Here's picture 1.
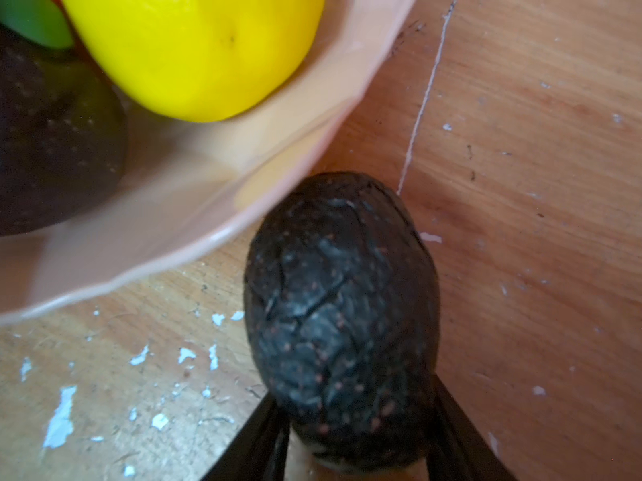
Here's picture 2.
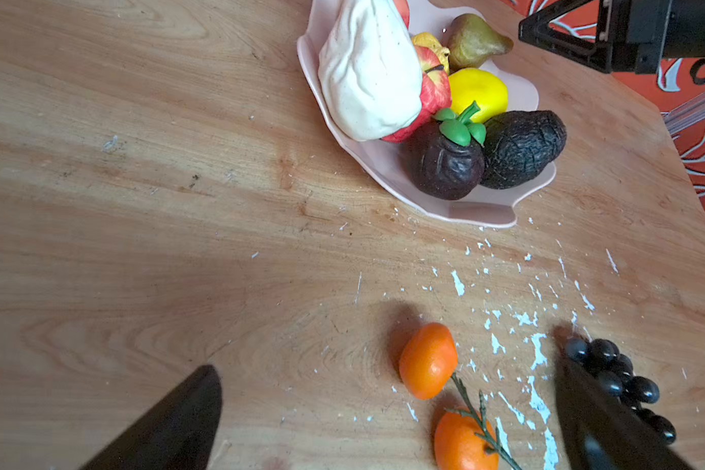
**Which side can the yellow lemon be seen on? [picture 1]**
left

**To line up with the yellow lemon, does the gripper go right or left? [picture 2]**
right

